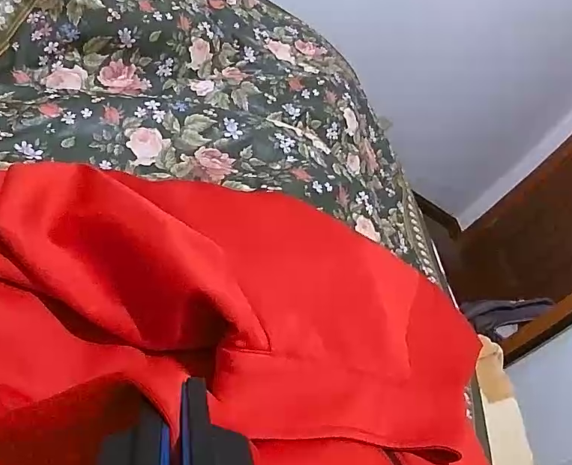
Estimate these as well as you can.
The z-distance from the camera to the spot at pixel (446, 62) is 1.75 meters.
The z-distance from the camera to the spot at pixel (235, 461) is 0.09 meters.
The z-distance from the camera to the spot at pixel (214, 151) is 0.46 meters.
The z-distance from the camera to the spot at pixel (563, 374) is 1.17 meters.
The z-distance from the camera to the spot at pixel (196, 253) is 0.26 meters.
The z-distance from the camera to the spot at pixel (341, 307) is 0.35 meters.
